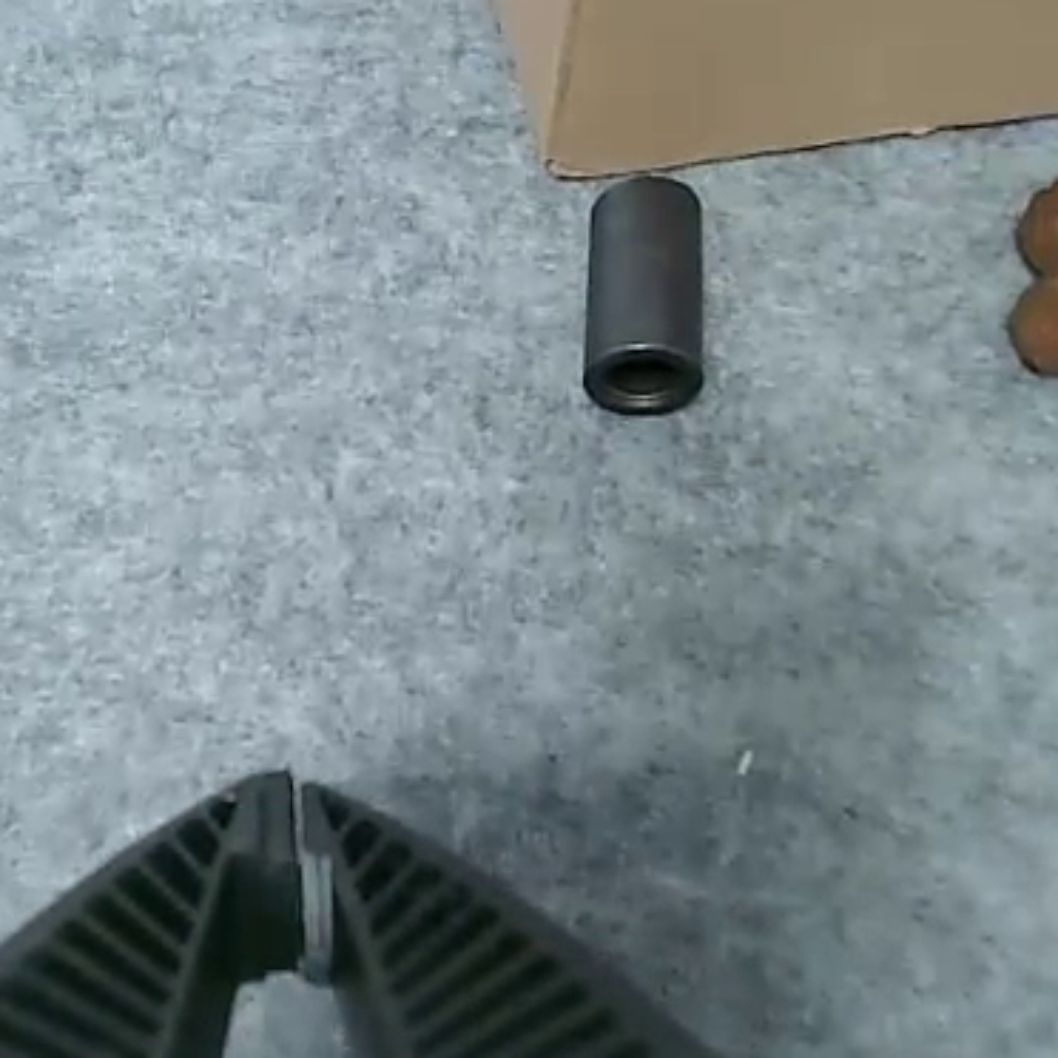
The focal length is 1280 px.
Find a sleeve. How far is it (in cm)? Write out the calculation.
Location: (644, 294)
Endpoints: (644, 177), (644, 413)
Size in the image = 413 - 177 = 236 px
Actual size ≈ 3.8 cm
Distance from the camera = focal length × actual size / size in the image = 1280 × 3.8 / 236 = 20.6 cm
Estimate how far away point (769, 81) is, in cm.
21.4
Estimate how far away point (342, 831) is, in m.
0.12
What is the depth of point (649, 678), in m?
0.18
